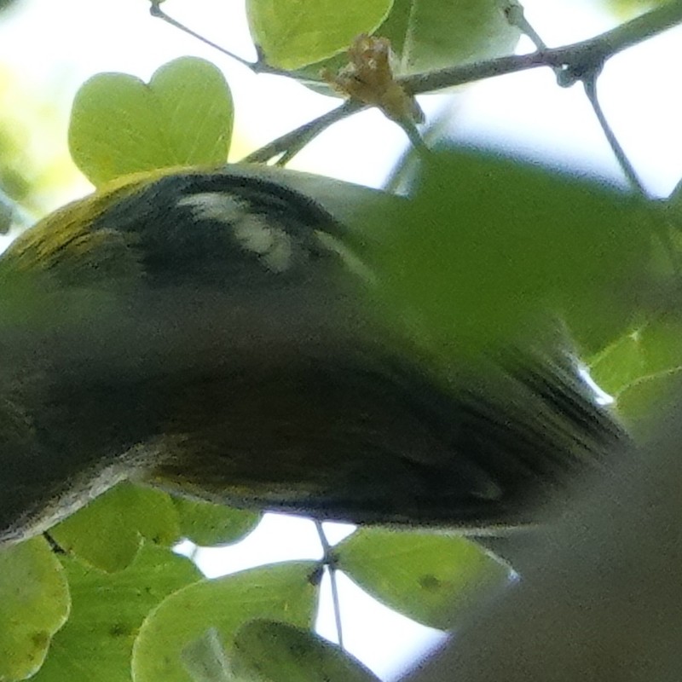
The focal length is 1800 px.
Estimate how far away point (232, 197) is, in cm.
19.9
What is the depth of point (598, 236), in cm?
8.1
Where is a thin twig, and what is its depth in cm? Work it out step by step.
Pixel: (332, 580)
Opposite edges: (319, 519), (343, 647)
Span in pixels = √((343 − 319)² + (647 − 519)²) = 130 px
Physical span ≈ 1.5 cm
Depth = focal length × physical span ÷ span in pixels = 1800 × 1.5 ÷ 130 = 20.8 cm
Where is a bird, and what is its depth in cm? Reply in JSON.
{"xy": [186, 378], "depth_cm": 16.3}
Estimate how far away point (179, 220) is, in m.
0.194
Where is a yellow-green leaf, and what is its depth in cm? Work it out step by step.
Pixel: (421, 573)
Opposite edges: (331, 554), (501, 587)
Span in pixels = √((501 − 331)² + (587 − 554)²) = 173 px
Physical span ≈ 1.9 cm
Depth = focal length × physical span ÷ span in pixels = 1800 × 1.9 ÷ 173 = 19.8 cm
